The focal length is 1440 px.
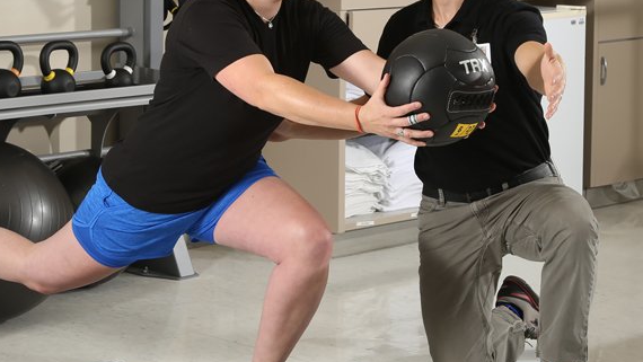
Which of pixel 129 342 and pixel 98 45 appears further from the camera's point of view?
pixel 98 45

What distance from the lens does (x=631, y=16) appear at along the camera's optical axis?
5947 mm

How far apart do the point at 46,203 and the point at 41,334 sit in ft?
1.23

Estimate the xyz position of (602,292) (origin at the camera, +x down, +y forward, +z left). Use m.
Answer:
(0.36, 4.61, -0.90)

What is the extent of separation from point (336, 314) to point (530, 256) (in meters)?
1.11

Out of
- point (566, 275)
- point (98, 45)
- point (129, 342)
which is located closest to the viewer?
point (566, 275)

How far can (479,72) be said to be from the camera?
295 cm

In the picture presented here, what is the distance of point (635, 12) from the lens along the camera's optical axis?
235 inches

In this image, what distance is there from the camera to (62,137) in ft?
16.2

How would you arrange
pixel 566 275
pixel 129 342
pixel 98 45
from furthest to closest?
pixel 98 45 → pixel 129 342 → pixel 566 275

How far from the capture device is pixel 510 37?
10.9 ft

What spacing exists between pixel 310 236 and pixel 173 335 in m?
1.10

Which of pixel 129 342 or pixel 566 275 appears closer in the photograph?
pixel 566 275

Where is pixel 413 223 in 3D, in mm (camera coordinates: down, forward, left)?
(160, 5369, -343)

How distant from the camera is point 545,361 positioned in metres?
3.25

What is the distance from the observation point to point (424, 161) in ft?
11.7

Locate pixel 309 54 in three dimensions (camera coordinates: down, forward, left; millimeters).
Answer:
(-300, 3413, 28)

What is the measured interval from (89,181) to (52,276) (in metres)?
1.14

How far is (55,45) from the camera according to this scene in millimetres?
4560

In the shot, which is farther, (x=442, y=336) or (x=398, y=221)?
(x=398, y=221)

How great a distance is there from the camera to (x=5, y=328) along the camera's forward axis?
420 centimetres

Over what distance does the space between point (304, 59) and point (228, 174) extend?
0.35m

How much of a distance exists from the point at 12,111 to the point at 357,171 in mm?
1367
